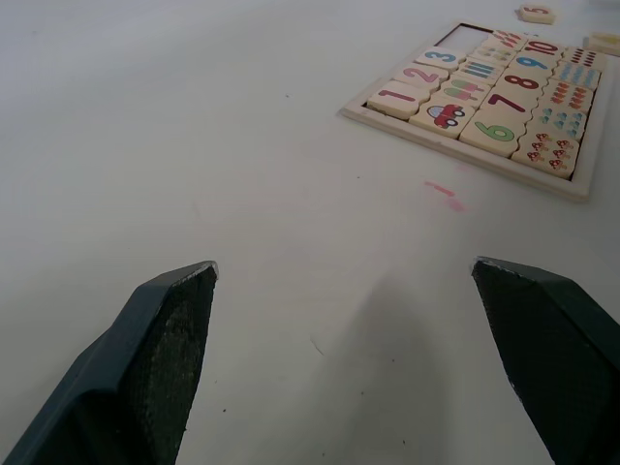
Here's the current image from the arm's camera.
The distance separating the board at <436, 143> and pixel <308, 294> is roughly 0.118 m.
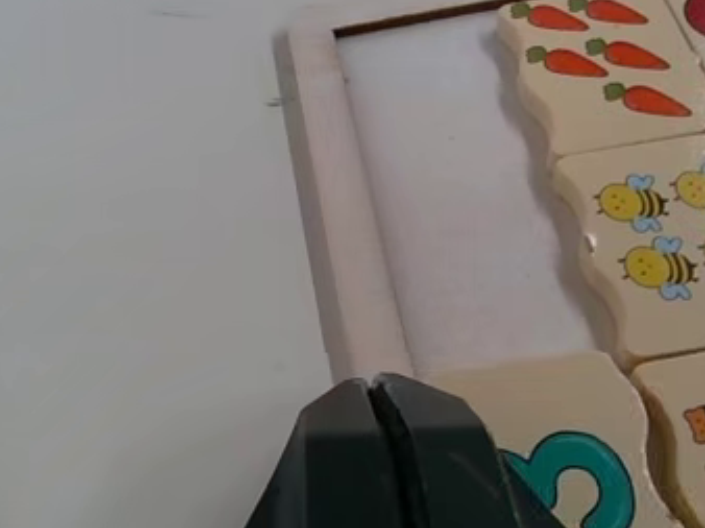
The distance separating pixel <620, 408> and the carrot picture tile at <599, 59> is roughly 0.065 m.
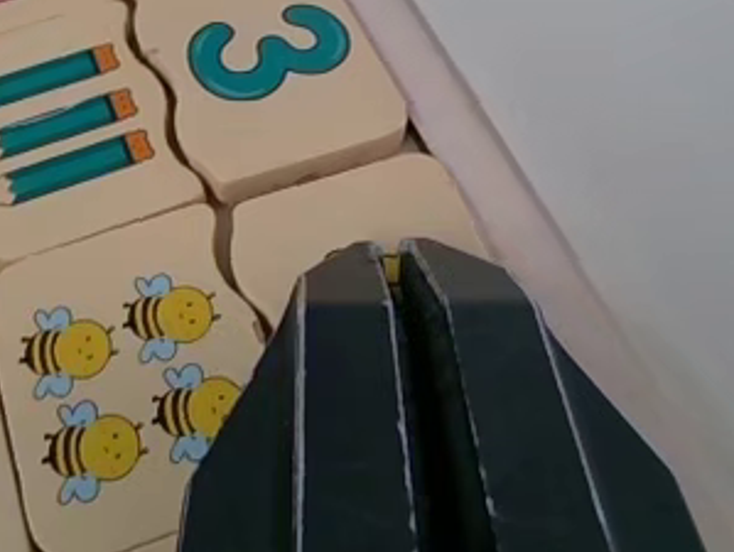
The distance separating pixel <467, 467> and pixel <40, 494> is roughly 0.047 m.
